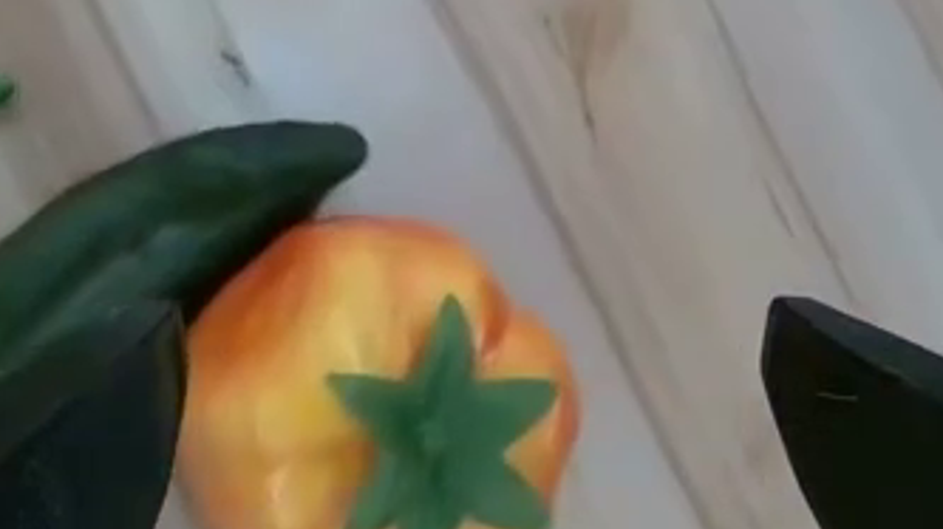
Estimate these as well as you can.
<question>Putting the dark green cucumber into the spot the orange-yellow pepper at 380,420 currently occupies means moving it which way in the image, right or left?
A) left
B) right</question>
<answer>B</answer>
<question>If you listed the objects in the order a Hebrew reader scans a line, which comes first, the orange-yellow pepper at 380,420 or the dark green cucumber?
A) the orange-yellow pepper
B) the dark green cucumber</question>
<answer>A</answer>
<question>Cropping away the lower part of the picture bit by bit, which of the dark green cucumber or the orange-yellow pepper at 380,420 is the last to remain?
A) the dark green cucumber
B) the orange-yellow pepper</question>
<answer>A</answer>
